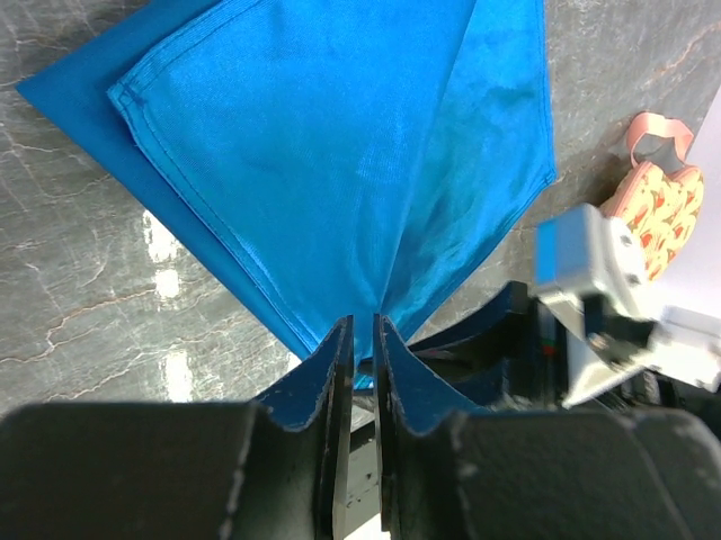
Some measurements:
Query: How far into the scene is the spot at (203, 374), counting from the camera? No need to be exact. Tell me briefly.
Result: Somewhere near 22 cm.
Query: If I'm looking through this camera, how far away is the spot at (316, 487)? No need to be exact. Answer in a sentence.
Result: The camera is 6 cm from the spot at (316, 487).
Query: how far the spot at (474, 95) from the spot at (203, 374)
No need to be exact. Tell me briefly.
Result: Estimated: 21 cm.
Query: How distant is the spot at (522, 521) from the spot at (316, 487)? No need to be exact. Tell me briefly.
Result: About 4 cm apart.
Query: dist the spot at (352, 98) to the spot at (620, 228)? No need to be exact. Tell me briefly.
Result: About 12 cm apart.
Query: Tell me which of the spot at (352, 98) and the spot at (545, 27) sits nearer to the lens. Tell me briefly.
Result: Looks like the spot at (352, 98).
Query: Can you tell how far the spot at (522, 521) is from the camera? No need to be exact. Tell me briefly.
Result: Somewhere near 3 cm.
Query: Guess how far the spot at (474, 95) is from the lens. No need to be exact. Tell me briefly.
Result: Somewhere near 26 cm.
